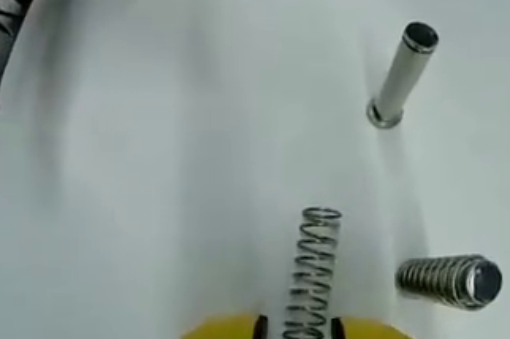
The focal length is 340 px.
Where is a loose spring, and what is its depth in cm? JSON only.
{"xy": [314, 276], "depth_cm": 13.0}
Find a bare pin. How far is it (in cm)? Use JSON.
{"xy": [401, 75], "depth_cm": 11.1}
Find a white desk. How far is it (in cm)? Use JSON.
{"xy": [170, 151], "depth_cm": 14.7}
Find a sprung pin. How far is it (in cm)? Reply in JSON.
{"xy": [449, 279], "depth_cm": 8.5}
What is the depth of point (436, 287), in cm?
9.3
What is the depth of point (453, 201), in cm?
13.7
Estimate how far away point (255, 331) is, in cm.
9.7
